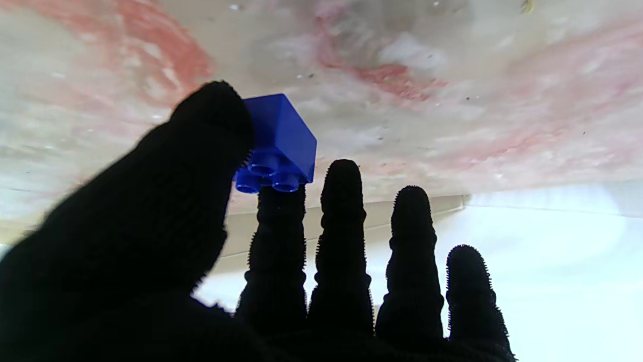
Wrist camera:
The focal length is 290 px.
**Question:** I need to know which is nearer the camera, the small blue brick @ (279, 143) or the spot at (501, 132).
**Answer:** small blue brick @ (279, 143)

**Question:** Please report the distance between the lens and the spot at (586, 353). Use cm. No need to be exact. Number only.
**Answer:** 24

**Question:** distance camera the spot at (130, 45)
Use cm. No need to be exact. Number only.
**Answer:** 13

